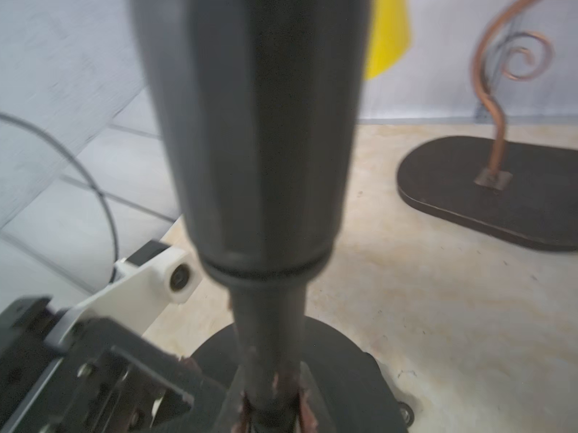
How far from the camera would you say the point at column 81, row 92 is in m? ~0.430 meters
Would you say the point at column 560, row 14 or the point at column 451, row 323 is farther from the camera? The point at column 560, row 14
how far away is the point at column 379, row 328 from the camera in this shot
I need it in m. ~0.269 meters
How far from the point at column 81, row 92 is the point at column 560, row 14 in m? ~0.691 meters
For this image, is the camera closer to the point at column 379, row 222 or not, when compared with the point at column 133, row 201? Yes
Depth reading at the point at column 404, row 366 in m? ~0.240 meters
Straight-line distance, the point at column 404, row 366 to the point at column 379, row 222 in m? ~0.169 meters
